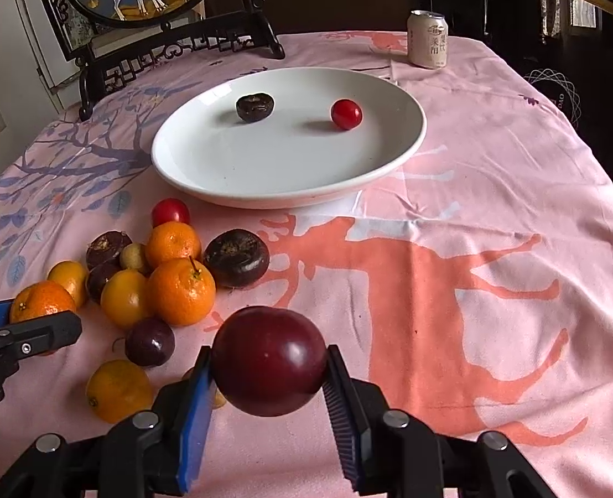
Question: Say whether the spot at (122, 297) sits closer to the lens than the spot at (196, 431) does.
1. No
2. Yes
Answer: 1.

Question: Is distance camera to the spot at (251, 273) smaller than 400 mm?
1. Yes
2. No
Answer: 1.

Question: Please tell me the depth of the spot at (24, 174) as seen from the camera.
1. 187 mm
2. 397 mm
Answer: 2.

